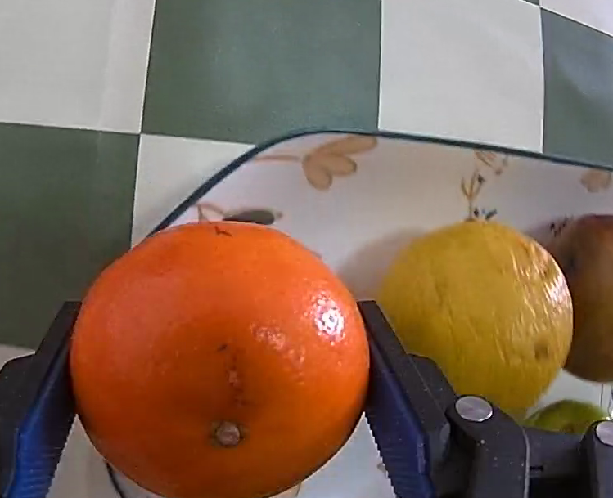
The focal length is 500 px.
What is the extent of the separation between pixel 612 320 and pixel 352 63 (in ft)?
0.407

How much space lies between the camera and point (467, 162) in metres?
0.155

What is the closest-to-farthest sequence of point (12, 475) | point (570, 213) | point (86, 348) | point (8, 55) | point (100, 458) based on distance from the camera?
point (12, 475) < point (86, 348) < point (8, 55) < point (100, 458) < point (570, 213)

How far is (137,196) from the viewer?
0.491 ft

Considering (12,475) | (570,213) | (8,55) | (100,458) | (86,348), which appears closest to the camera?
(12,475)

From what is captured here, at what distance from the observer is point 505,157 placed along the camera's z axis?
0.513 ft

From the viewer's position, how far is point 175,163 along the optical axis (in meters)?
0.152

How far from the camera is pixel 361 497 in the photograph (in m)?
0.181

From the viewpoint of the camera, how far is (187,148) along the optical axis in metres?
0.152

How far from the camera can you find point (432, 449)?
0.246 ft

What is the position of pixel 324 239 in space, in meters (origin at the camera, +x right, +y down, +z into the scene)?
(0.006, -0.003, 0.160)

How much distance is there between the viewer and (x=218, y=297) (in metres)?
0.085

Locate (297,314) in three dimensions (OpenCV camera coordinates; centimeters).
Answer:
(-0.1, 1.2, 8.9)

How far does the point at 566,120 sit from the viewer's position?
0.196m

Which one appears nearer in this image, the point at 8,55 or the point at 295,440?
the point at 295,440

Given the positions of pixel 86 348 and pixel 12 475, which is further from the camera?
pixel 86 348

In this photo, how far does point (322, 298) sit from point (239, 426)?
2.8cm

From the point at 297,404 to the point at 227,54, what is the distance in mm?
113

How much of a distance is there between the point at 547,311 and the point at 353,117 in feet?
0.297

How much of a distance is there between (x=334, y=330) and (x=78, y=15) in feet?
0.410

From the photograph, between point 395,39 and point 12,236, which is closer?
point 12,236

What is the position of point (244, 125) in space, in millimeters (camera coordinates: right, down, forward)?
(-20, -39, 156)

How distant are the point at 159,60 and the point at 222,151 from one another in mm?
36
